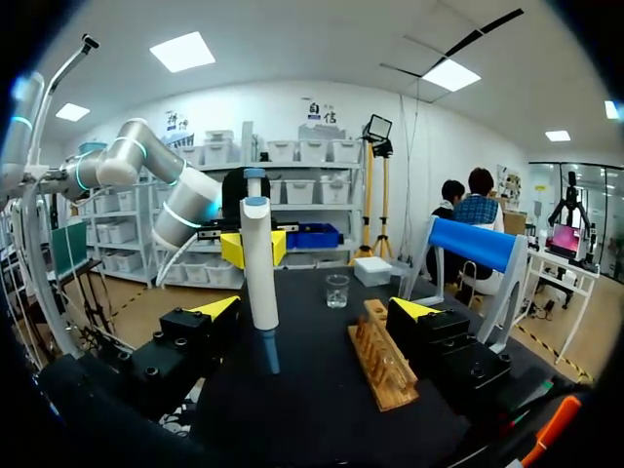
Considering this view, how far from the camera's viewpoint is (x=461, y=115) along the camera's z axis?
2.574 meters

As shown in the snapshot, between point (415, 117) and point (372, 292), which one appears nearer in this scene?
point (372, 292)

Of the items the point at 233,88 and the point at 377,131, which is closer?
the point at 377,131

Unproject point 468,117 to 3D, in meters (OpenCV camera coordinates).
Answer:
(2.760, -2.014, 2.556)

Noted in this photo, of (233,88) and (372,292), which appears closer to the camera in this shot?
(372,292)

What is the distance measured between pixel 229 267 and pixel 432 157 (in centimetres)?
310.9

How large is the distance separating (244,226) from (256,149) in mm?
2384

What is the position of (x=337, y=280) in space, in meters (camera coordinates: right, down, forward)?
(0.063, 0.150, 0.584)

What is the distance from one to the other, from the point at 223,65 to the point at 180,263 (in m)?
2.353

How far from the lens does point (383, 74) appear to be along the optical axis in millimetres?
1965

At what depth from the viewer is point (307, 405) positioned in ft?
0.786

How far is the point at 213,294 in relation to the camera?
6.474 ft

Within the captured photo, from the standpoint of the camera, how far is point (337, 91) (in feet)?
7.573

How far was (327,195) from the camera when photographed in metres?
1.993

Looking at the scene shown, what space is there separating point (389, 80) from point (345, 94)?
2.109ft

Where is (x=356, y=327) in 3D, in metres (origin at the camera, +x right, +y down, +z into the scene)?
(0.095, 0.233, 0.441)

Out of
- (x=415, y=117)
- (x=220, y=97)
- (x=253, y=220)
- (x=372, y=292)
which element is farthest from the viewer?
(x=415, y=117)

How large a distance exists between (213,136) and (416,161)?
2.651 metres

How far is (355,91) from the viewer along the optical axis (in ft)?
7.656

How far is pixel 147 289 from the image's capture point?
1.827 m

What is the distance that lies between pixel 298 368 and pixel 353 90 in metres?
2.994

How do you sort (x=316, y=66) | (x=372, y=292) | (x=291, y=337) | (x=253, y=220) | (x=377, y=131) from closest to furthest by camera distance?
(x=253, y=220) < (x=291, y=337) < (x=372, y=292) < (x=377, y=131) < (x=316, y=66)

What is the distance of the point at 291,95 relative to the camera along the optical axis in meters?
2.246
